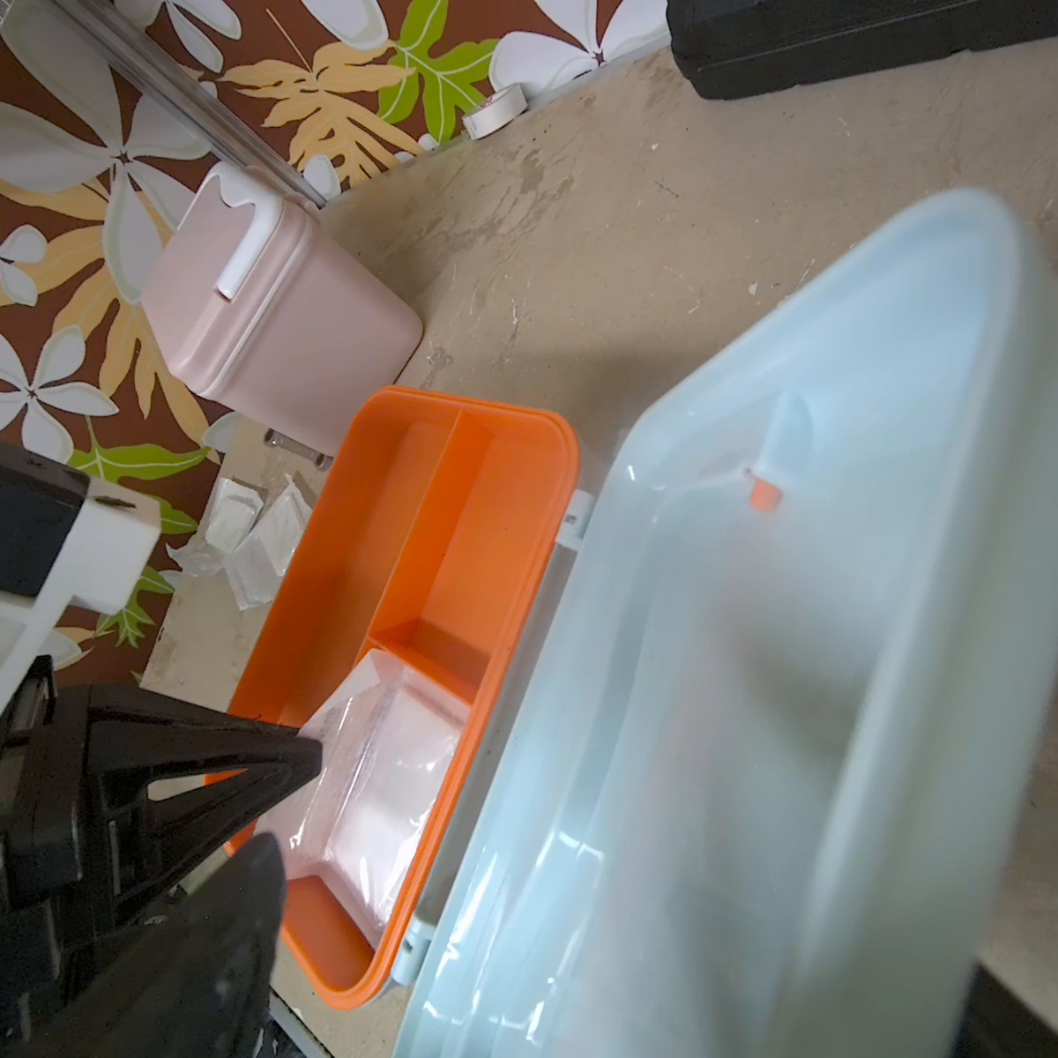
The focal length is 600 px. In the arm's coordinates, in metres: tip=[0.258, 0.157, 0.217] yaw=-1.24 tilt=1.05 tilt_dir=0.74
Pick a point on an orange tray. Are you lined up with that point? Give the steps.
Orange tray: pixel (428, 541)
Where the gripper would land if lowered straight down: (828, 852)
Offset right in the picture ≈ -0.133 m
Offset up in the picture ≈ 0.124 m
Picture right, in the arm's axes = (cos(yaw), sin(yaw)) = (cos(-1.24), sin(-1.24)) = (0.325, -0.946)
Picture up, in the arm's axes = (-sin(yaw), cos(yaw)) = (0.946, 0.325)
Move = offset right × picture right + offset up × picture up = -0.133 × (0.325, -0.946) + 0.124 × (0.946, 0.325) = (0.074, 0.166) m
Goal = tip + move = (0.258, 0.157) + (0.074, 0.166) = (0.332, 0.323) m
Length of the move = √(0.074² + 0.166²) = 0.182 m
Lined up (within 0.02 m)? 0.182 ≥ 0.02, so no
